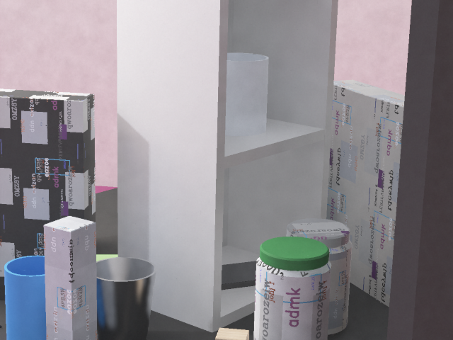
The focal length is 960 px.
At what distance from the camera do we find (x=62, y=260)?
1.064 metres

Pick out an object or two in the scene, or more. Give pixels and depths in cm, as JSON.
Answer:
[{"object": "cup", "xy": [124, 297], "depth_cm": 113.9}]

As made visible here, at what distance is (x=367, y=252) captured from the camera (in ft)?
4.437

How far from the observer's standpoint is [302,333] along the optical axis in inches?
42.88

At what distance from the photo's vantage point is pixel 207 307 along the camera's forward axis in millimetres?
1221

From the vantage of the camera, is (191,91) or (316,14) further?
(316,14)

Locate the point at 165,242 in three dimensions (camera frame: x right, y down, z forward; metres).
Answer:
(-0.078, 0.094, 1.247)

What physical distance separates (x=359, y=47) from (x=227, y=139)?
3264 millimetres

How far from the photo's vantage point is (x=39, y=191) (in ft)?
4.127

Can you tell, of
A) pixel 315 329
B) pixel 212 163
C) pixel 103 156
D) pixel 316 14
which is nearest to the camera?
pixel 315 329

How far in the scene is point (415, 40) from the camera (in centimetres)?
63.2

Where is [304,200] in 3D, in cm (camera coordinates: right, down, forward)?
(11.2, 4.3, 139.1)

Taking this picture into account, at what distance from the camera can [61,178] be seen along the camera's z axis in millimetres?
1249

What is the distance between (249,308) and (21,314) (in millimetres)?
311

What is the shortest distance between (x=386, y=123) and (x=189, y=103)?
0.280 meters

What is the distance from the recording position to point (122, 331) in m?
1.156

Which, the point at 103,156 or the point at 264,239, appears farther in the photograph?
the point at 103,156

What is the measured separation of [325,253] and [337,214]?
0.333 meters
